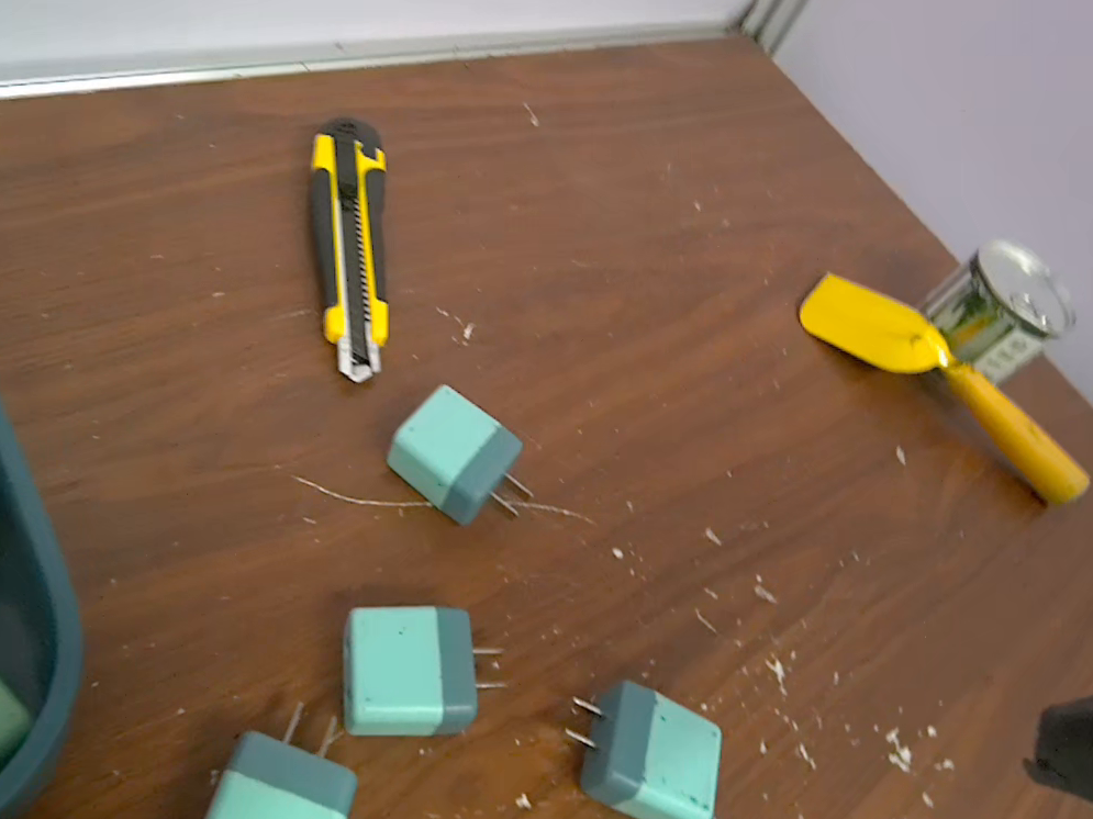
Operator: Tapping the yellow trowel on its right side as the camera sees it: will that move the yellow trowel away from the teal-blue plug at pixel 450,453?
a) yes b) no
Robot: b)
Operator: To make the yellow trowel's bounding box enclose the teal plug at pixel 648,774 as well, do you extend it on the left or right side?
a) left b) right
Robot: a)
